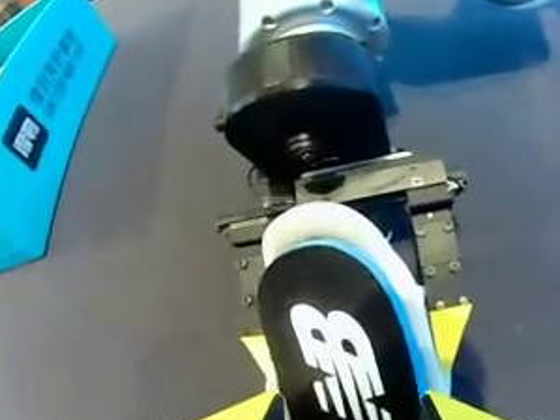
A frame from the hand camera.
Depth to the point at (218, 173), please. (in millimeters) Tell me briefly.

From the viewpoint of this photo, the point at (218, 173) is 330 mm away.

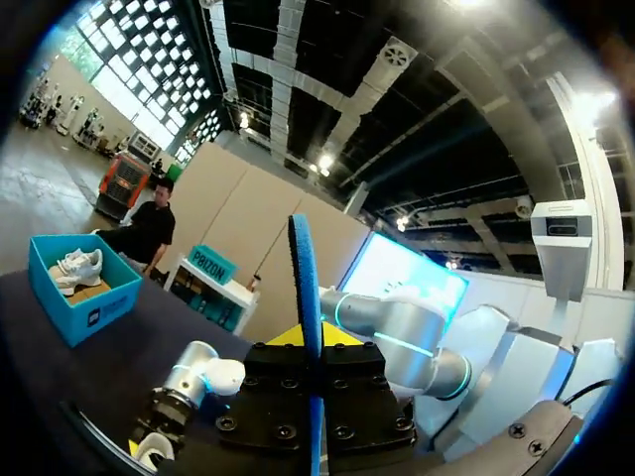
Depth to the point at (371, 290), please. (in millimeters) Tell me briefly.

From the viewpoint of this photo, the point at (371, 290) is 1840 mm away.

